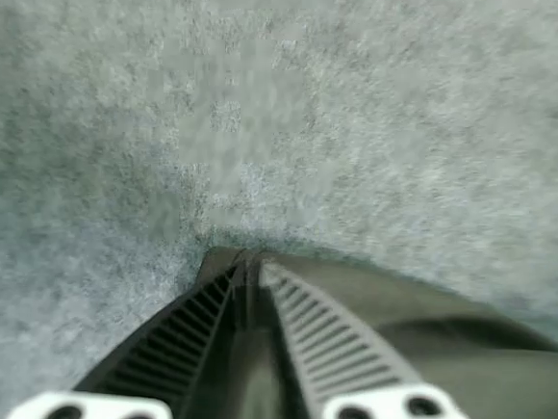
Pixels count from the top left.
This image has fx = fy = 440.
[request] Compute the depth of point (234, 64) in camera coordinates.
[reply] 0.144 metres
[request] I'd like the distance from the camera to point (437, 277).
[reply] 0.152 metres
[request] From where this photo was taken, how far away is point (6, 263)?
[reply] 0.138 metres
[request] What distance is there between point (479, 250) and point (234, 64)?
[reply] 0.105 metres
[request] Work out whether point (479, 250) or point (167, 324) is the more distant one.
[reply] point (479, 250)
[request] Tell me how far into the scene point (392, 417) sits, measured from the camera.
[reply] 0.072 metres
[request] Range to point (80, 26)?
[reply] 0.136 metres
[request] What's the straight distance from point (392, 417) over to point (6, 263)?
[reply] 0.126 metres
